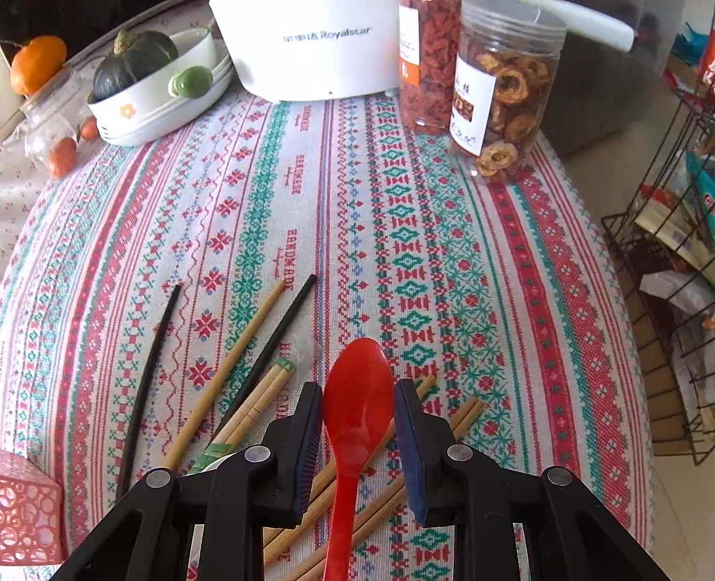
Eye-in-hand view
<question>How far off is the white pot at pixel x=313, y=45 from whoever took this picture? Tell me briefly.</question>
<answer>Around 19.2 cm.</answer>
<question>I need to know which is nearer the camera, pixel x=229, y=56 or the squash at pixel x=134, y=61. Tell me briefly.</question>
<answer>The closer one is the squash at pixel x=134, y=61.</answer>
<question>Camera-to-red spoon at pixel x=358, y=411 range? Tell me briefly.</question>
<answer>The red spoon at pixel x=358, y=411 sits about 11.4 cm away.</answer>
<question>How far off is pixel x=603, y=385 from whoever took this picture? Tell me briefly.</question>
<answer>About 13.5 cm from the camera.</answer>
<question>camera to pixel x=561, y=454 distance pls
Tell me briefly.</question>
<answer>Looks like 12.5 cm.</answer>
<question>What distance is pixel x=606, y=456 from the camera at? Tell me briefly.</question>
<answer>Close to 11.7 cm.</answer>
<question>From the camera, how far is pixel x=590, y=107? Tell me briefly.</question>
<answer>48.1 cm.</answer>
